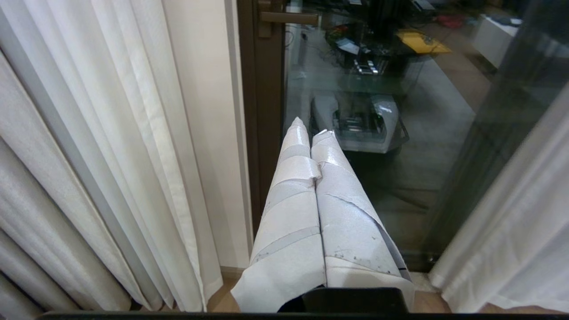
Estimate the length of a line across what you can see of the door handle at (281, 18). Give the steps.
Physical span ≈ 11.8 cm
Edges: (258, 18), (318, 18)
Apparent span = 318 - 258 = 60 px
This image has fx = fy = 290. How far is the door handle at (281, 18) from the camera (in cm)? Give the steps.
Depth = focal length * physical span / apparent span = 290 * 11.8 / 60 = 57.0 cm
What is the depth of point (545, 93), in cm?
71.1
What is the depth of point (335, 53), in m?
0.68
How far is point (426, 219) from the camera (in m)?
1.08
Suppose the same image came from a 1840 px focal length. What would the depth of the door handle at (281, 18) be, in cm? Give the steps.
Depth = focal length * physical span / apparent span = 1840 * 11.8 / 60 = 361.9 cm
